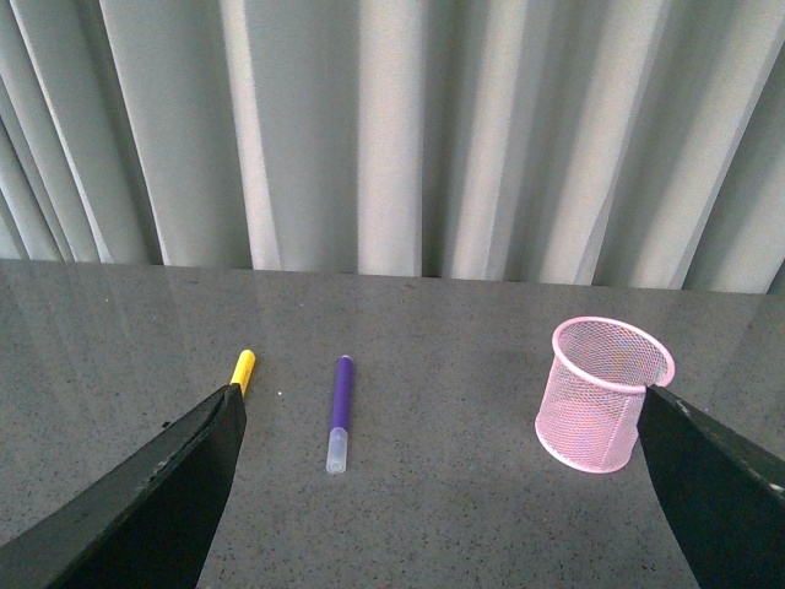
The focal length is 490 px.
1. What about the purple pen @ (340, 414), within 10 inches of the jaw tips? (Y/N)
N.
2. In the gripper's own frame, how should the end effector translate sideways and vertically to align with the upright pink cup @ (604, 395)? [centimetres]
It's 14.2 centimetres to the right and 16.2 centimetres down in the gripper's frame.
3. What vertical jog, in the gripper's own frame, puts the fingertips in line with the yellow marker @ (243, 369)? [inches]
In gripper coordinates, the vertical correction needed to align with the yellow marker @ (243, 369) is 8.8 inches down.
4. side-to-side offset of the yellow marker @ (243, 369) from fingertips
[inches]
It comes to 6.0 inches to the left.
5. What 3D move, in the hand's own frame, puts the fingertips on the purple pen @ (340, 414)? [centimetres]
The TCP reaches the purple pen @ (340, 414) after a tool-frame translation of 5.4 centimetres to the left, 23.0 centimetres down and 24.5 centimetres forward.
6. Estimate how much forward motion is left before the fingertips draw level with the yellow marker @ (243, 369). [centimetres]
29.8 centimetres forward.
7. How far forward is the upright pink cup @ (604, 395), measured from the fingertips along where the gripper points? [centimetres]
That'd be 19.0 centimetres.
